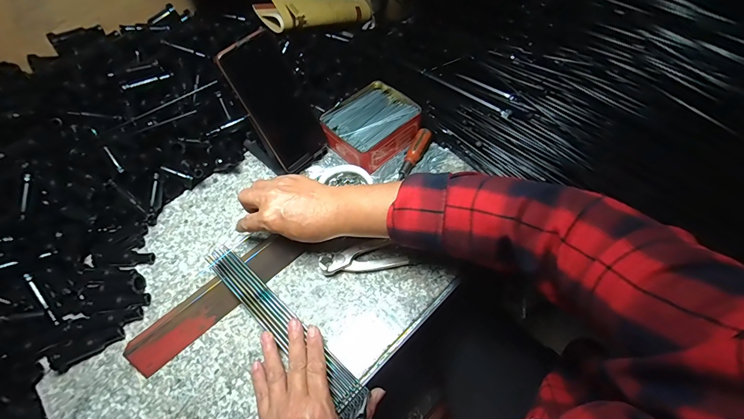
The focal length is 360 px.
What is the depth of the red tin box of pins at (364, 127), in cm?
52.2
